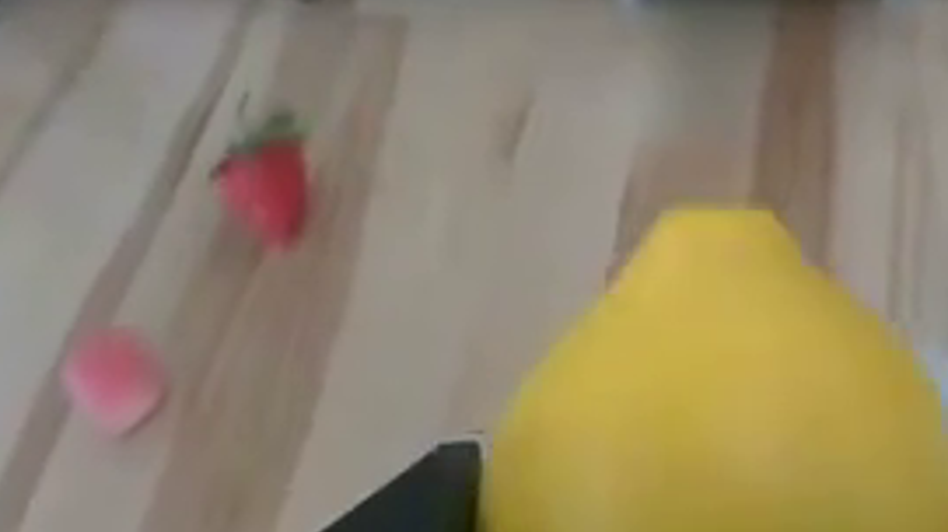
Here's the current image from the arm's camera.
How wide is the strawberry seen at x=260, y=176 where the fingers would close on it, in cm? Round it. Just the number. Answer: 3
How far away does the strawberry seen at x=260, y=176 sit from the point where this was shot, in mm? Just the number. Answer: 402
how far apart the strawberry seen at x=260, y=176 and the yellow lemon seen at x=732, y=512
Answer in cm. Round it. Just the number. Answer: 35
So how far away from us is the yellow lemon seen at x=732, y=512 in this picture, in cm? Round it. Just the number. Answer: 8
